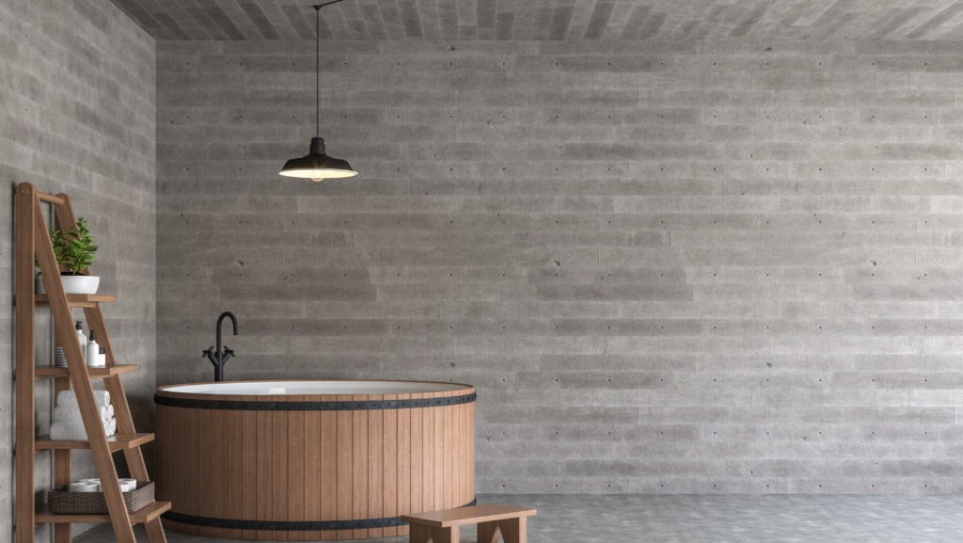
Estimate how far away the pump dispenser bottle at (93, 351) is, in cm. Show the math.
Edges: (92, 330), (92, 367)
True size ≈ 19.2 cm
Size in pixels = 367 - 330 = 37 px
Focal length ≈ 850 px
Depth = focal length × true size / size in pixels = 850 × 19.2 / 37 = 441.1 cm
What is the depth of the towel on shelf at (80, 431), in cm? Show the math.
Edges: (49, 432), (115, 428)
True size ≈ 33.0 cm
Size in pixels = √((115 - 49)² + (432 - 428)²) = 66 px
Depth = focal length × true size / size in pixels = 850 × 33.0 / 66 = 425.0 cm
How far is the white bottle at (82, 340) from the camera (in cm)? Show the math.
Edges: (76, 320), (84, 359)
True size ≈ 21.6 cm
Size in pixels = √((84 - 76)² + (359 - 320)²) = 40 px
Depth = focal length × true size / size in pixels = 850 × 21.6 / 40 = 459.0 cm
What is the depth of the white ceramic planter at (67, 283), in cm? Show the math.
Edges: (35, 284), (99, 284)
True size ≈ 32.0 cm
Size in pixels = 99 - 35 = 64 px
Depth = focal length × true size / size in pixels = 850 × 32.0 / 64 = 425.0 cm
